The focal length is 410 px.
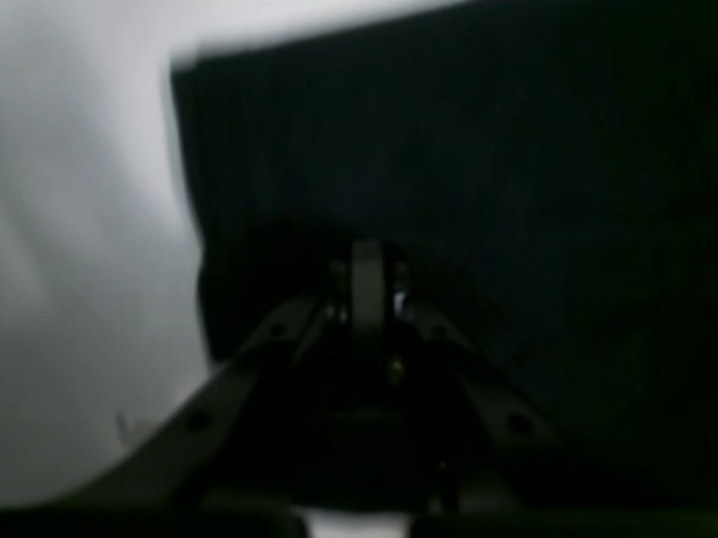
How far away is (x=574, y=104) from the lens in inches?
4.38

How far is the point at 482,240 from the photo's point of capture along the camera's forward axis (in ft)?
0.41

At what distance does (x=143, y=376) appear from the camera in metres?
0.17

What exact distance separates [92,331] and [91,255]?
0.03 metres

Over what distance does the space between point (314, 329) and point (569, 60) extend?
0.10 m

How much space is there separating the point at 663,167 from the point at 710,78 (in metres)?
0.02

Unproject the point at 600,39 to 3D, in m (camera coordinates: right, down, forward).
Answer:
(0.064, -0.061, 0.106)

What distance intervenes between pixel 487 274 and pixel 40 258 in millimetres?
181

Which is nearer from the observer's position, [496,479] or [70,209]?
[496,479]

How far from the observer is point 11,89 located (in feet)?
0.53

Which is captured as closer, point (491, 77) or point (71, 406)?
point (491, 77)

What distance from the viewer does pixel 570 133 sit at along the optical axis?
11.3 cm

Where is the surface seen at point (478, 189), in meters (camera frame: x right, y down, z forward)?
(0.036, -0.024, 0.122)

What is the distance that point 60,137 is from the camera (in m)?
0.16

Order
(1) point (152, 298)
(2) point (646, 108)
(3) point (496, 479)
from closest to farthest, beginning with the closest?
(3) point (496, 479)
(2) point (646, 108)
(1) point (152, 298)

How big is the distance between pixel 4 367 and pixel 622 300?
0.26 metres

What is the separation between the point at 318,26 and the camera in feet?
0.41

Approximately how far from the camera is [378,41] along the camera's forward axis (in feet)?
0.40

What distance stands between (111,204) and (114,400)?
8.5cm

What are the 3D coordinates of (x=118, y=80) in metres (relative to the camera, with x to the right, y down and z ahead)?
(-0.086, -0.068, 0.146)

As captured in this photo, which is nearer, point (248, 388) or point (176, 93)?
point (248, 388)

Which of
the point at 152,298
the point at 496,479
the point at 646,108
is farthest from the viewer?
the point at 152,298

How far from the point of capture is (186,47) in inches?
5.39
